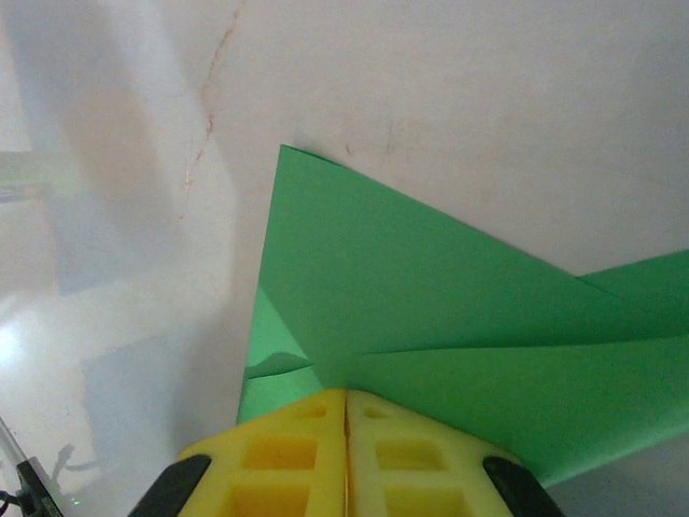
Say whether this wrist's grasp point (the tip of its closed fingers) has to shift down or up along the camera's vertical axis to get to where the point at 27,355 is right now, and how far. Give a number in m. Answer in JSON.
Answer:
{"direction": "down", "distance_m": 0.040}

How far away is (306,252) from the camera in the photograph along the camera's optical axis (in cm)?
8.7

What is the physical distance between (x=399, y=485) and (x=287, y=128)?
6.6 centimetres

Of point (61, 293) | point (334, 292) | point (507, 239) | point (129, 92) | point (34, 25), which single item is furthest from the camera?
point (61, 293)

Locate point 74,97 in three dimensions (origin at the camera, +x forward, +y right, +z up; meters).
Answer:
(0.149, -0.095, 0.057)

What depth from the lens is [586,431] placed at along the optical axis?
59mm

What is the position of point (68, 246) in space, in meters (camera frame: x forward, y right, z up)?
(0.192, -0.126, 0.006)

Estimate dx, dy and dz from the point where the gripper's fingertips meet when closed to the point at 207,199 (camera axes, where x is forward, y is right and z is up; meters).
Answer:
(0.016, -0.037, 0.049)

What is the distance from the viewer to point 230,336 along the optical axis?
0.119 meters

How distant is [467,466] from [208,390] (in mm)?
98

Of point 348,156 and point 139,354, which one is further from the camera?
point 139,354

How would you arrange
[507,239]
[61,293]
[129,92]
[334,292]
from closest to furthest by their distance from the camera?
1. [507,239]
2. [334,292]
3. [129,92]
4. [61,293]

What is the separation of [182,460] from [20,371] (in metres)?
0.386

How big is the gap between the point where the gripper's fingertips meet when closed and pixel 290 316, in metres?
0.025

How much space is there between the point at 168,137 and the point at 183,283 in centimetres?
4.3

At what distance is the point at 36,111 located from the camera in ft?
0.580

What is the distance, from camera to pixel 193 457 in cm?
6.3

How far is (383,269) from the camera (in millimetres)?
75

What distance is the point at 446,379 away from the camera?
2.85 inches

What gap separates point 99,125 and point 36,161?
79mm

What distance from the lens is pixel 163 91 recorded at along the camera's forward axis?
0.111 metres

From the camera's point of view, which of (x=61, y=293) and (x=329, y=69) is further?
(x=61, y=293)

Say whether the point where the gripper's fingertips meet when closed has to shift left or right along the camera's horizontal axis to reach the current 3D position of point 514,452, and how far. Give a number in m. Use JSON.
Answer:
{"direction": "right", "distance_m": 0.026}

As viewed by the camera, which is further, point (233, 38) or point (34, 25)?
point (34, 25)

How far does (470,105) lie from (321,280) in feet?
0.142

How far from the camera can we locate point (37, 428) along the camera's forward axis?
1.214 feet

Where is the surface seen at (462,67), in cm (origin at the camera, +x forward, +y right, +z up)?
(6.0, 1.7, 2.7)
